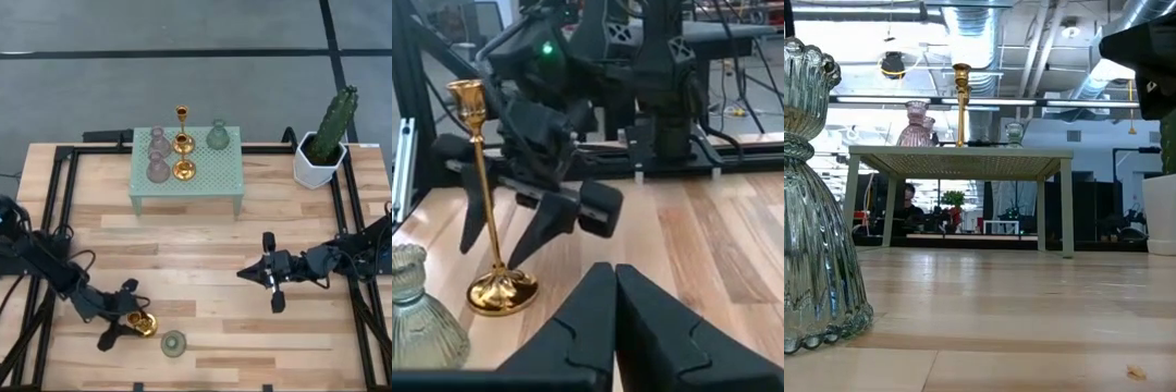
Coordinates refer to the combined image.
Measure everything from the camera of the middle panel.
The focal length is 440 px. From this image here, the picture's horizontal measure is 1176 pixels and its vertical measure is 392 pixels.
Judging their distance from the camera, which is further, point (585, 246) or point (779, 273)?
point (585, 246)

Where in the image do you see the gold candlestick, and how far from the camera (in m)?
(488, 211), 0.380 m

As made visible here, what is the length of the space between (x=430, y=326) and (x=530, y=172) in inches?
6.18

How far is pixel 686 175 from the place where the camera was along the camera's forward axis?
61.2 cm

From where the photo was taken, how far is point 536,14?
16.14 inches

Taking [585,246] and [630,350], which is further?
[585,246]

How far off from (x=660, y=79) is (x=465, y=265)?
303mm

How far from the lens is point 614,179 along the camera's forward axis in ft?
2.045

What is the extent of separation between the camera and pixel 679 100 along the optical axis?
576mm

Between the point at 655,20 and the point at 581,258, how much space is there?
274 mm

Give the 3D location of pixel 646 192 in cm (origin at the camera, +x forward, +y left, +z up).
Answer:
(57.5, -7.6, 0.4)

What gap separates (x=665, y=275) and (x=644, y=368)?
13.59 inches

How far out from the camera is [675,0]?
0.502 m

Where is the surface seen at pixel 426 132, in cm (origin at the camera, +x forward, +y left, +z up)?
(60.4, 22.4, 8.9)

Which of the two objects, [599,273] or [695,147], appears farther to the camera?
[695,147]

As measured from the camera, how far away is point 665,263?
0.428m

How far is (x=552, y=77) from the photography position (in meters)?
0.415

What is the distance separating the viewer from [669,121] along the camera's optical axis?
0.601 metres
